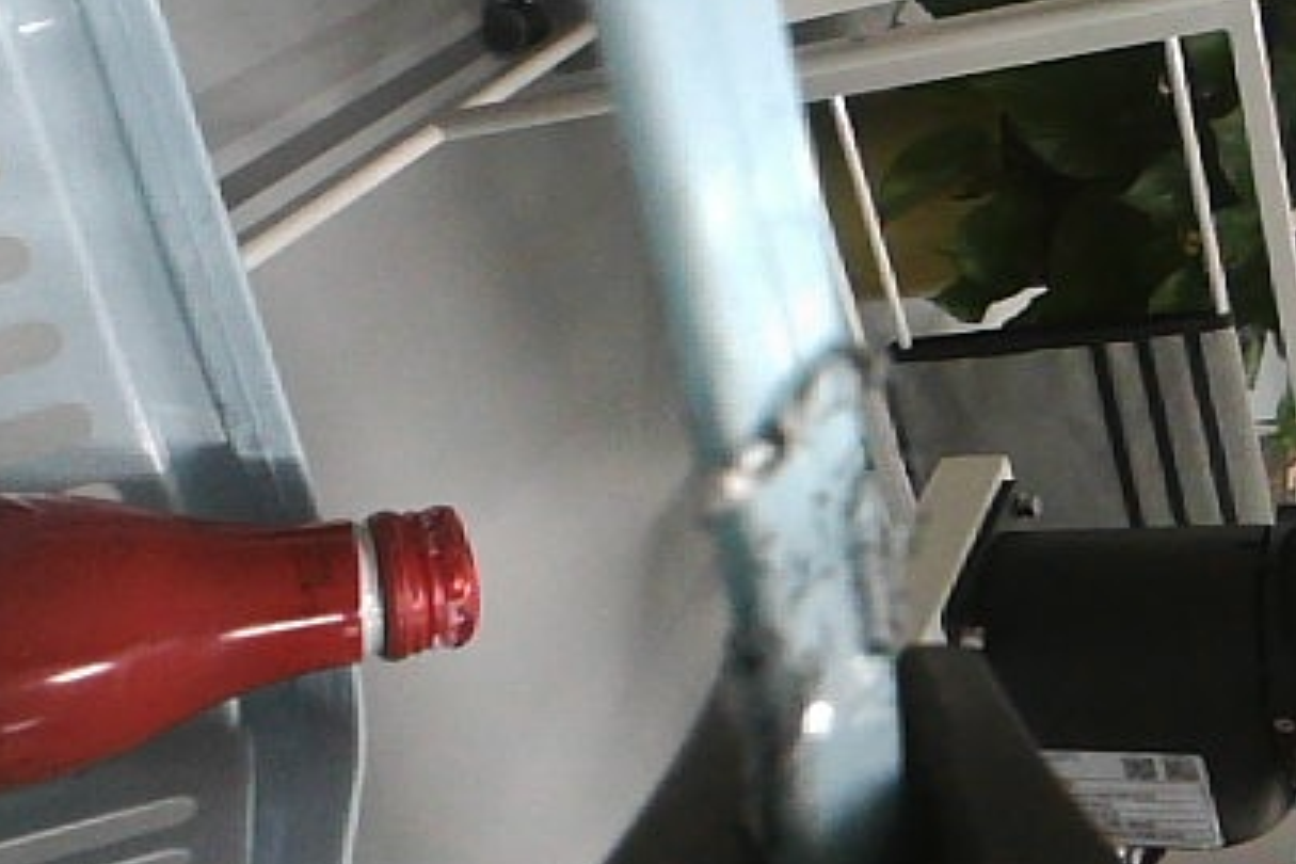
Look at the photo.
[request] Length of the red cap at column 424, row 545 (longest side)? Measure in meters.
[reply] Approximately 0.025 m.
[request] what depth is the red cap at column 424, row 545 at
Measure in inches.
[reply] That's 11.4 in.
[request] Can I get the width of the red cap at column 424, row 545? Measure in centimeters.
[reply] Close to 1.7 cm.
